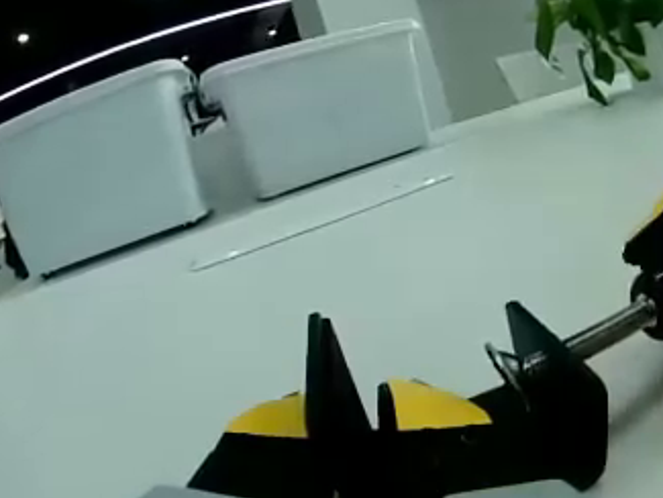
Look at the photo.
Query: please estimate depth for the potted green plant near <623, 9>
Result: 49.7 centimeters or so.
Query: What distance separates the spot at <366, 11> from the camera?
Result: Approximately 250.8 centimeters.
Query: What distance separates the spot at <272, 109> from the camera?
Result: About 66.9 centimeters from the camera.
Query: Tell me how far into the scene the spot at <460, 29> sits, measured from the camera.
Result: Maybe 313.9 centimeters.
